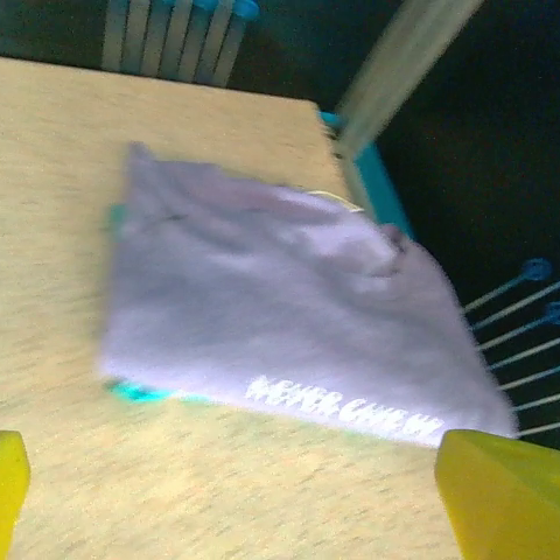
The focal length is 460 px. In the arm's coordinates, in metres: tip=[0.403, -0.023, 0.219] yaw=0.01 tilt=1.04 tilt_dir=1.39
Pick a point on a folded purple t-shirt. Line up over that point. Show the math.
Folded purple t-shirt: at (280, 315)
Where the gripper would land: (119, 526)
Error right in the image ≈ 0.069 m
Error up in the image ≈ 0.102 m
Image right, in the arm's axes = (cos(yaw), sin(yaw)) = (cos(0.01), sin(0.01)) = (1.000, 0.010)
Image up, in the arm's axes = (-sin(yaw), cos(yaw)) = (-0.010, 1.000)
Move = error right × image right + error up × image up = 0.069 × (1.000, 0.010) + 0.102 × (-0.010, 1.000) = (0.068, 0.103) m
Target = tip + move = (0.403, -0.023) + (0.068, 0.103) = (0.471, 0.080) m
Distance to move = √(0.068² + 0.103²) = 0.123 m
Lined up before moving (within 0.02 m)? 0.123 ≥ 0.02, so no
